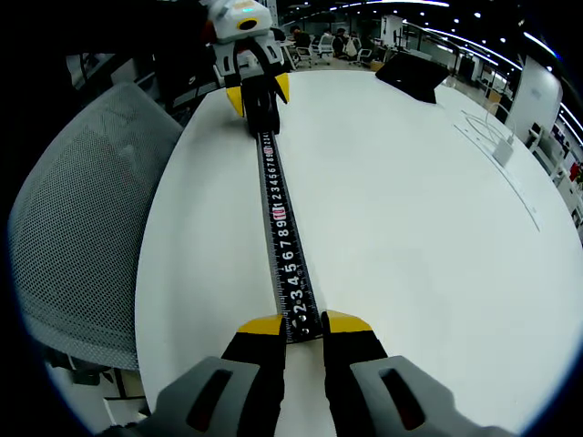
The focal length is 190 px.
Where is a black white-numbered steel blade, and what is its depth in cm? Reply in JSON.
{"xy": [294, 293], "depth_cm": 12.4}
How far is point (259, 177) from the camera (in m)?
0.206
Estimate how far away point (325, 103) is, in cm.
31.7
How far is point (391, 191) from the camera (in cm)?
18.4
